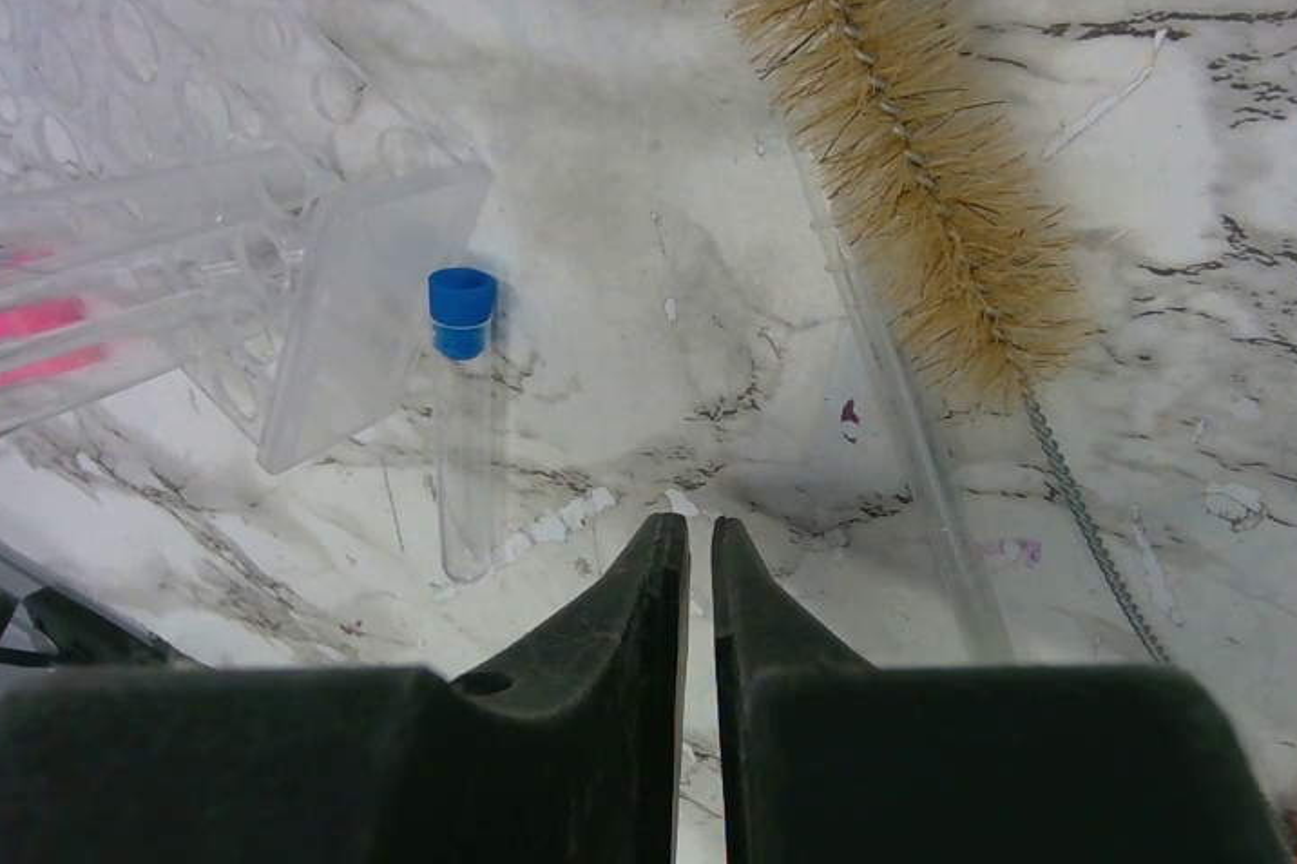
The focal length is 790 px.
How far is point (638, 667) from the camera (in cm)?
8.7
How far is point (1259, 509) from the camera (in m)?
0.12
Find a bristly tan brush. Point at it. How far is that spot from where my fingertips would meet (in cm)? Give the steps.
Where the fingertips would meet: at (699, 534), depth ≈ 14.9 cm
Bristly tan brush: at (944, 220), depth ≈ 11.4 cm
Ahead = object depth − fingertip depth = 11.4 − 14.9 = -3.5 cm
Right of the fingertips ≈ 3.7 cm
Down from the fingertips ≈ -5.0 cm
Straight-line distance = √(ahead² + right² + down²) = √((-3.5)² + 3.7² + (-5.0)²) = 7.1 cm
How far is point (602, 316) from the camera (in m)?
0.16
